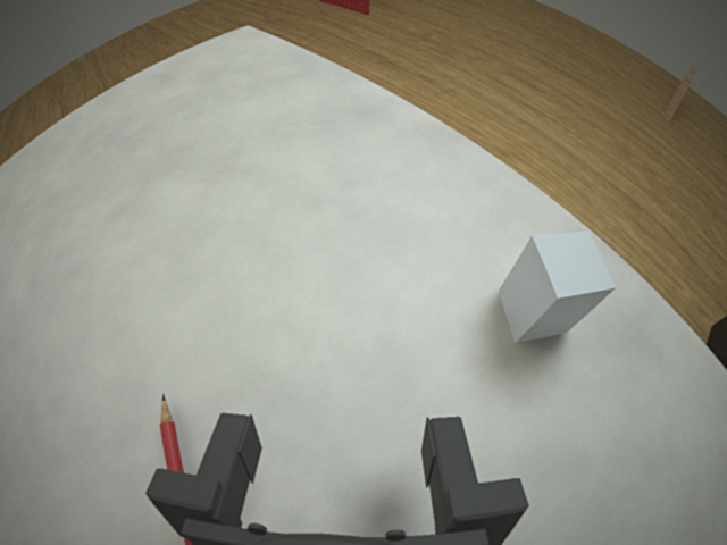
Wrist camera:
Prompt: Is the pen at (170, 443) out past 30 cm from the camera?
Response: No

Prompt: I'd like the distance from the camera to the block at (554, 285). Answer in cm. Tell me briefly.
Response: Close to 14.1 cm.

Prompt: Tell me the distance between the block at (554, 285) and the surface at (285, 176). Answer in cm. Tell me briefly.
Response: roughly 19.1 cm

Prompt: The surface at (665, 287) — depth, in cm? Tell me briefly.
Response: The depth is 107.8 cm.

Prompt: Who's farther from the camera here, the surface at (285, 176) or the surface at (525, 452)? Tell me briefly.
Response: That would be the surface at (285, 176).

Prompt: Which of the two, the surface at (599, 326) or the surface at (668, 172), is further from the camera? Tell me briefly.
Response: the surface at (668, 172)

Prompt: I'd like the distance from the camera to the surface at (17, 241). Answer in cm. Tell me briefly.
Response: The camera is 22.5 cm from the surface at (17, 241).

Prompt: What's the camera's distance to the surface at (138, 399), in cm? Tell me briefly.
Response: I'd say 16.4 cm.

